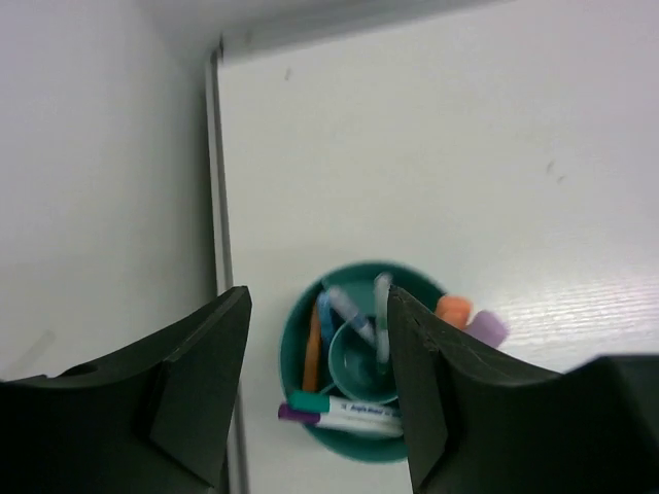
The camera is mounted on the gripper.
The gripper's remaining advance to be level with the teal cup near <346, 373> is 3.6 cm.
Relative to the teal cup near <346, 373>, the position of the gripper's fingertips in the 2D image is higher.
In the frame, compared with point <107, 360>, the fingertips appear higher.
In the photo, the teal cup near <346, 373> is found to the right of the gripper.
